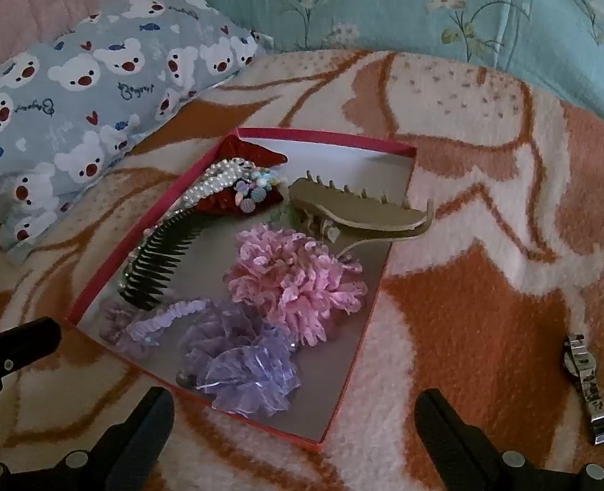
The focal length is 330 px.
Tell me if the spot at (129, 265) is farther away than the spot at (222, 234). Yes or no?
Answer: no
Tell me if the spot at (220, 298) is farther away than the spot at (434, 219). Yes or no?
Answer: no
Tell me if the spot at (169, 190) is farther away than the spot at (121, 193). Yes or no?
Answer: no
Does the spot at (508, 98) sit beyond the 20 centimeters mark from the camera? Yes or no?
Answer: yes
